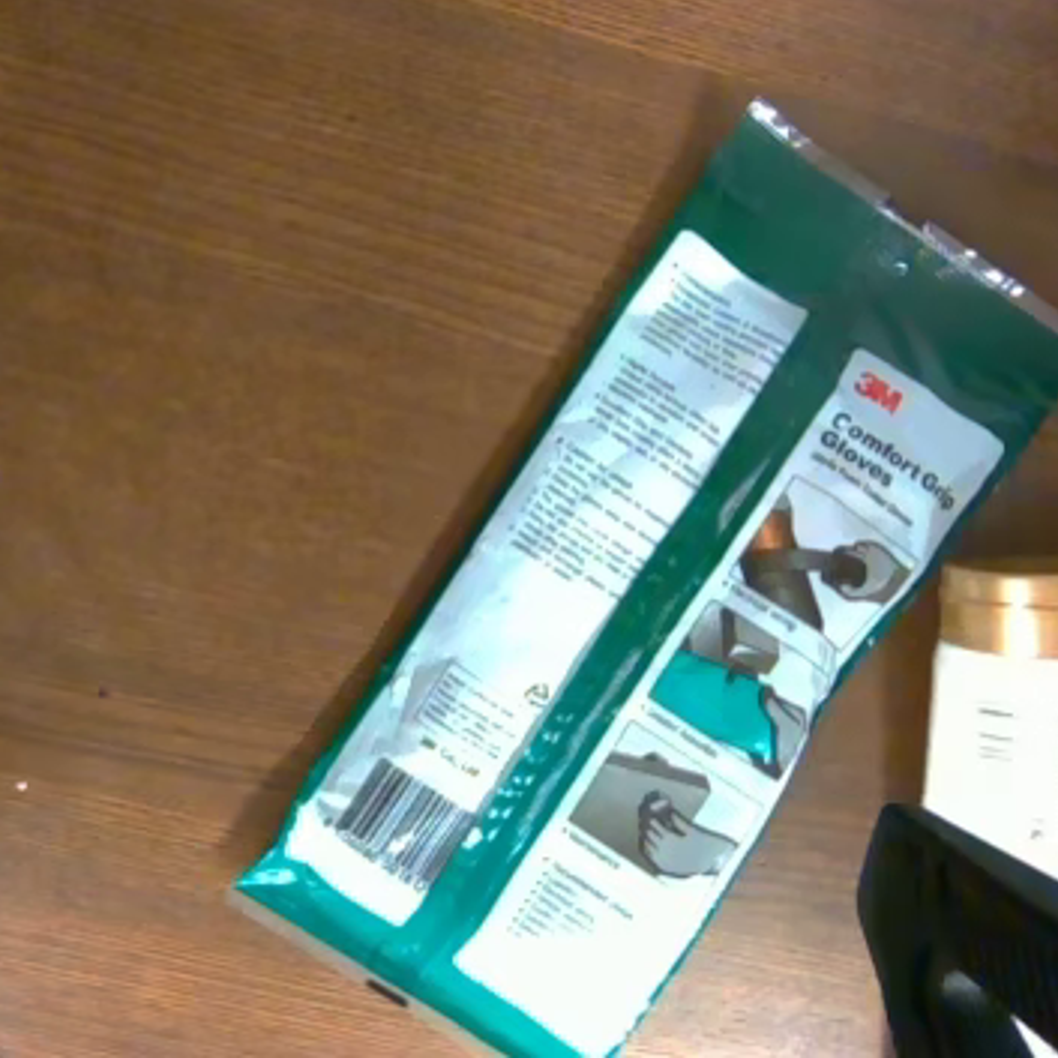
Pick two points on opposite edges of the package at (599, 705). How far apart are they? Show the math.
Real size ≈ 30.9 cm
Opposite edges: (402, 997), (920, 230)
Size in the image = √((920 − 402)² + (997 − 230)²) = 926 px
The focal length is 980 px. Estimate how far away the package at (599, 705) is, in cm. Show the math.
Distance from the camera = focal length × real size / size in the image = 980 × 30.9 / 926 = 32.7 cm
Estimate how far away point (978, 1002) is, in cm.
7.9
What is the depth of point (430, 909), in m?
0.32
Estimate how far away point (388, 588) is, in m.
0.33
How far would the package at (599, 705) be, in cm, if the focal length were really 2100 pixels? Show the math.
Distance from the camera = focal length × real size / size in the image = 2100 × 30.9 / 926 = 70.1 cm
